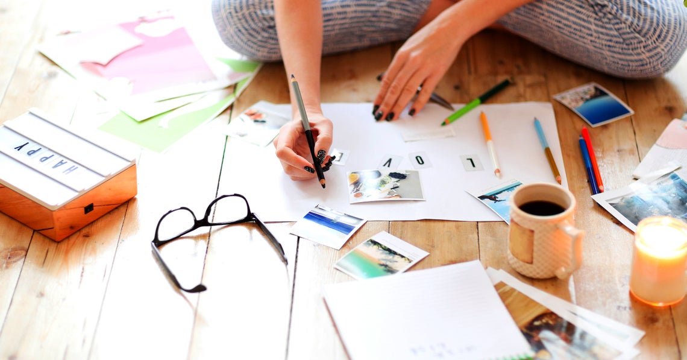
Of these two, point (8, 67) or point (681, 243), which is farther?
point (8, 67)

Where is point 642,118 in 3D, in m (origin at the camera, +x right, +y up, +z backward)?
(0.71, 0.15, -1.54)

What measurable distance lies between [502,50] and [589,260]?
2.79 ft

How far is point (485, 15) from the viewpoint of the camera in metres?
1.58

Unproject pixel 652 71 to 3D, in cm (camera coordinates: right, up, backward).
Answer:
(77, 27, -161)

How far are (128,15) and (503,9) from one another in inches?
46.2

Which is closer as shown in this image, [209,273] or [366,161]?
[209,273]

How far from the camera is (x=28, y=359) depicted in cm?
104

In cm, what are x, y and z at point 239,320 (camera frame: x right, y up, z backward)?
(-17, -23, -107)

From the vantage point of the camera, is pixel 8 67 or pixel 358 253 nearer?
pixel 358 253

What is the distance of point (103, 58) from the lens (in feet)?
6.04

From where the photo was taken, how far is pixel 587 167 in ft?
4.47

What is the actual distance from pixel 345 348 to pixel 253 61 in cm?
105

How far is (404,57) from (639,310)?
77 centimetres

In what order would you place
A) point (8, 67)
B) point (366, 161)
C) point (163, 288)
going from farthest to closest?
point (8, 67) → point (366, 161) → point (163, 288)

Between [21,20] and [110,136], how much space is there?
2.56ft

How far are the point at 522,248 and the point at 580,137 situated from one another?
0.52 m

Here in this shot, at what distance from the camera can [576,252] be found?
3.34ft

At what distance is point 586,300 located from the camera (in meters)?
1.08

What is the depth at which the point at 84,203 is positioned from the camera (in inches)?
49.4

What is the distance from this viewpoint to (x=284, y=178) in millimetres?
1383

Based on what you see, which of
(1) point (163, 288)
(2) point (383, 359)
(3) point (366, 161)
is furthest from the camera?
(3) point (366, 161)

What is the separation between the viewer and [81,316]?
110cm
